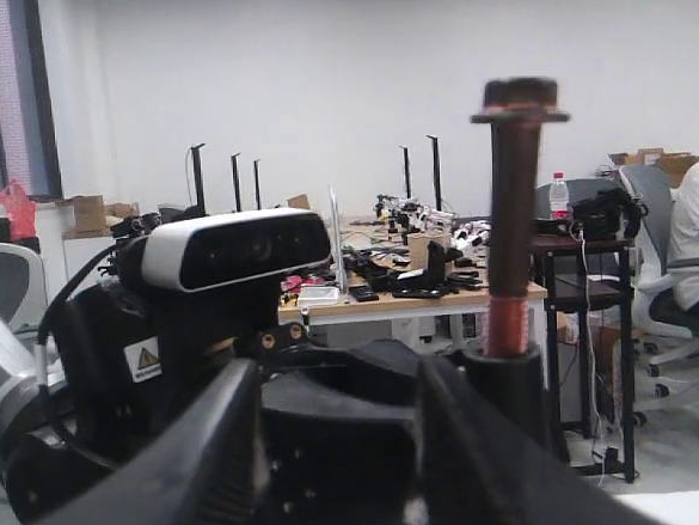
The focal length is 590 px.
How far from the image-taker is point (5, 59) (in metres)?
4.042

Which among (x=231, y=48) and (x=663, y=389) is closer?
(x=663, y=389)

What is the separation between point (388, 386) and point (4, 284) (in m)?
2.552

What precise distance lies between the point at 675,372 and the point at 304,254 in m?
2.832

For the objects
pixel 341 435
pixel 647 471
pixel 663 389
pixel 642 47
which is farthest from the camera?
pixel 642 47

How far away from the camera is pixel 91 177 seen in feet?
14.580

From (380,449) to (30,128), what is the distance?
4826mm

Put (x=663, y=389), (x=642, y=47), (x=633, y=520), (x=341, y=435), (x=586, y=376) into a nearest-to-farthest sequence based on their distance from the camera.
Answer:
(x=633, y=520) → (x=341, y=435) → (x=586, y=376) → (x=663, y=389) → (x=642, y=47)

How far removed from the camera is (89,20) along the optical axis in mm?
4513

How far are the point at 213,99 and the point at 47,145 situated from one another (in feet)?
4.207

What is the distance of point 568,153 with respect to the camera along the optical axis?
435.4 centimetres

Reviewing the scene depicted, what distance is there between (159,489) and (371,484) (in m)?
0.089

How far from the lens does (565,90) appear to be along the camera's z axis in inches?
169.98

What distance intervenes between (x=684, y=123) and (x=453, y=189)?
1.692m

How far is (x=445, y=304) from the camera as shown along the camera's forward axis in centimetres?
170.3

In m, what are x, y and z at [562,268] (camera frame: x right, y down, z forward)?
(0.707, 0.019, 1.968)

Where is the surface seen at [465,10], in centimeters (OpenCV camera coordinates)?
(86.1, -187.5, 431.9)

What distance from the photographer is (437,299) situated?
170.6cm

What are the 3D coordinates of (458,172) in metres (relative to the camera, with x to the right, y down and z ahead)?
(0.823, -0.680, 4.419)

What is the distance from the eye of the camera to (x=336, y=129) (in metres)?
4.444

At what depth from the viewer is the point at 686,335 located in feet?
7.192

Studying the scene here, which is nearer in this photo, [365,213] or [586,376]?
[586,376]
